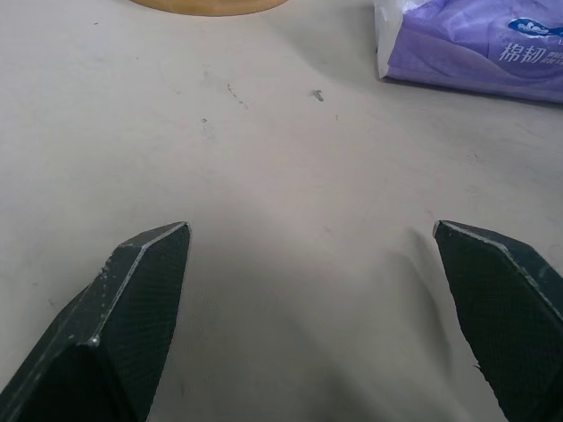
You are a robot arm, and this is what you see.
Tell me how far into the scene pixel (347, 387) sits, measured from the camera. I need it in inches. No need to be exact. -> 3 inches
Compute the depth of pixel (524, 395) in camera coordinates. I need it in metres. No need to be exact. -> 0.06 metres
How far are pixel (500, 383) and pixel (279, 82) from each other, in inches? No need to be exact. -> 6 inches
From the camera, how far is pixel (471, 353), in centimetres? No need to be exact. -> 9 centimetres
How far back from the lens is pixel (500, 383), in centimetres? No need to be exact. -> 7 centimetres
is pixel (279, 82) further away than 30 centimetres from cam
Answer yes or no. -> no
